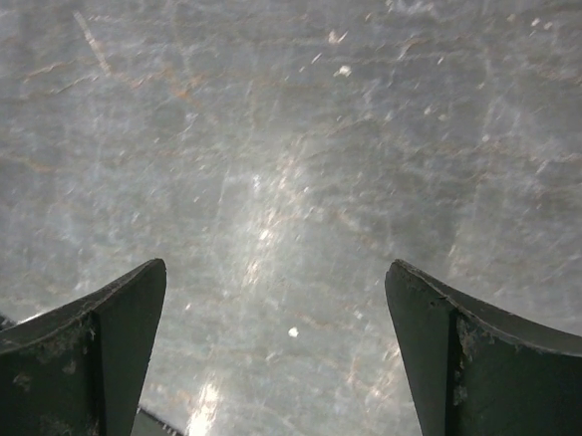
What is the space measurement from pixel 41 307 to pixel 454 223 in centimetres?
41.2

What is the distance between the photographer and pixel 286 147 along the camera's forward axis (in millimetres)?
298

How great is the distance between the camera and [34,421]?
6.9cm

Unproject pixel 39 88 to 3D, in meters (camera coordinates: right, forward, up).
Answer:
(-0.244, 0.369, 0.126)

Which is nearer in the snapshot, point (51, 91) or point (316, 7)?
point (316, 7)

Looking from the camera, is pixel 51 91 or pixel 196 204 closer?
pixel 196 204

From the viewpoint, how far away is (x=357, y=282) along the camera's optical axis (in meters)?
0.294

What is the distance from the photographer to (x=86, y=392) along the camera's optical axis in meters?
0.087

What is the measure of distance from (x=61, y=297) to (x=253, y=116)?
0.913ft

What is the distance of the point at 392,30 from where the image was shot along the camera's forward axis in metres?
0.266

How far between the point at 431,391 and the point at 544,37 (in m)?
0.235

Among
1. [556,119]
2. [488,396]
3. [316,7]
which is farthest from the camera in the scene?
[316,7]

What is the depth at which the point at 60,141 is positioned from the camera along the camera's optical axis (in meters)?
0.369

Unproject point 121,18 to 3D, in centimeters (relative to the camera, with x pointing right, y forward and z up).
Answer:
(-14.6, 33.1, 17.2)

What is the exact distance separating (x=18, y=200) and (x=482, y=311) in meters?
0.450

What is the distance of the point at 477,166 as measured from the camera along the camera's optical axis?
26.0 centimetres

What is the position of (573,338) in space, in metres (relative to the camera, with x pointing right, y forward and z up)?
(0.055, 0.077, -0.024)

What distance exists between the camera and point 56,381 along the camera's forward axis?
0.248 feet

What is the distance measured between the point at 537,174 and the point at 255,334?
0.237 m

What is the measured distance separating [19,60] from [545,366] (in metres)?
0.472

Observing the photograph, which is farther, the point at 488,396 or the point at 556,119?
the point at 556,119

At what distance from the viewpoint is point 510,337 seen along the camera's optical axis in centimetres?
7.6

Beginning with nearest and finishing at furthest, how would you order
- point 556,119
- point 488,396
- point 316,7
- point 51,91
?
point 488,396, point 556,119, point 316,7, point 51,91
